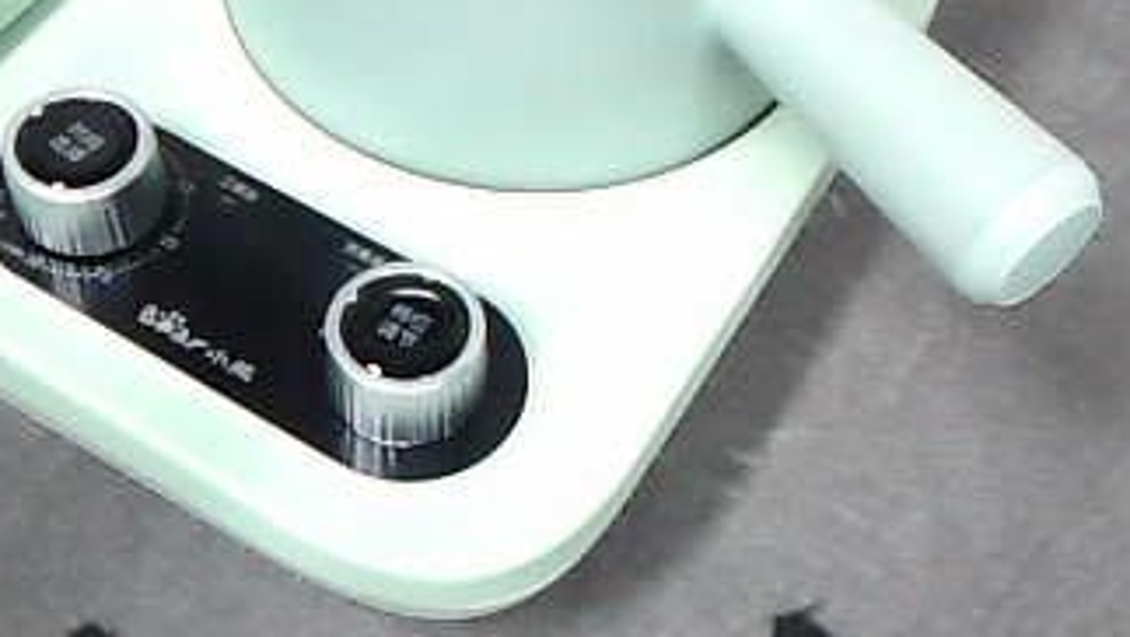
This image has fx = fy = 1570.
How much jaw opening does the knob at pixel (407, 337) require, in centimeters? 3
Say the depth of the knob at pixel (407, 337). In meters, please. 0.32
